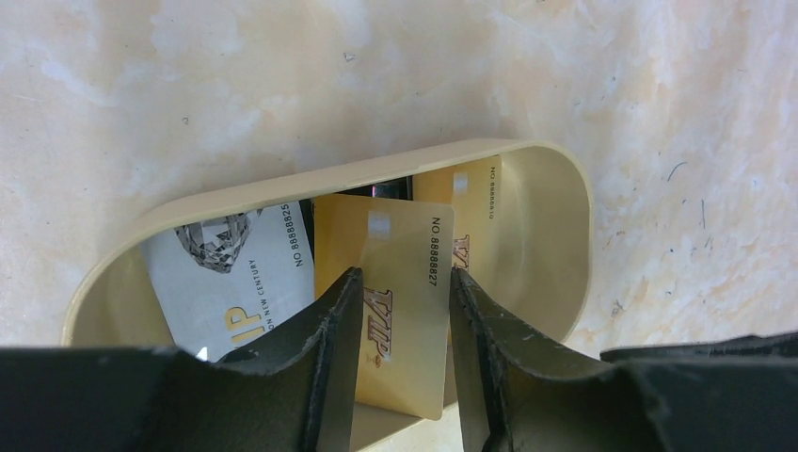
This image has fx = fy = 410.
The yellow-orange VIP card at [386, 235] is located 18 mm from the end effector's fingertips.
